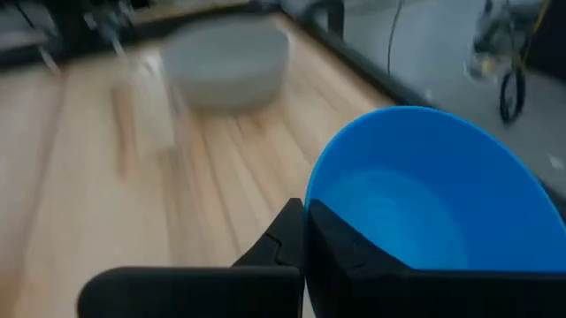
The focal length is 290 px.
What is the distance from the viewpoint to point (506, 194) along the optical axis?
0.134 meters

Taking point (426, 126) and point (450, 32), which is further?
point (450, 32)

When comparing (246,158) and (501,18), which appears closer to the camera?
(246,158)

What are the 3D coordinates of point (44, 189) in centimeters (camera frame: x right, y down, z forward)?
(-23.5, 2.9, 28.2)

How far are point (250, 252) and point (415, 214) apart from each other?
0.117 m

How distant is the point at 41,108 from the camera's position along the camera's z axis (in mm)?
387

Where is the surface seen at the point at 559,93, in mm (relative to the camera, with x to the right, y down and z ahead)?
(1743, -423, 1781)

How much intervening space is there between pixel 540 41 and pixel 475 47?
0.658m

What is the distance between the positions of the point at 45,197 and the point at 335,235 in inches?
12.39

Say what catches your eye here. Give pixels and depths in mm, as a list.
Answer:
- grey bowl (225, 61): 412 mm

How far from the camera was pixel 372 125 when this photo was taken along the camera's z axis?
5.27 inches

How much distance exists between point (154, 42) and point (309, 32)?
0.280m

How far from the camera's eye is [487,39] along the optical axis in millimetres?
2226

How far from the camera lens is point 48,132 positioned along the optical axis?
34.6 cm

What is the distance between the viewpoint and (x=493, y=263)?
135 mm

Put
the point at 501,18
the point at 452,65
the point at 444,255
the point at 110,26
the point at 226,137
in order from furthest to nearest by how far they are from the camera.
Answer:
1. the point at 501,18
2. the point at 452,65
3. the point at 110,26
4. the point at 226,137
5. the point at 444,255

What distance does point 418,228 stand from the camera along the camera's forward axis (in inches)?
5.89

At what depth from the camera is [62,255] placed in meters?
0.231
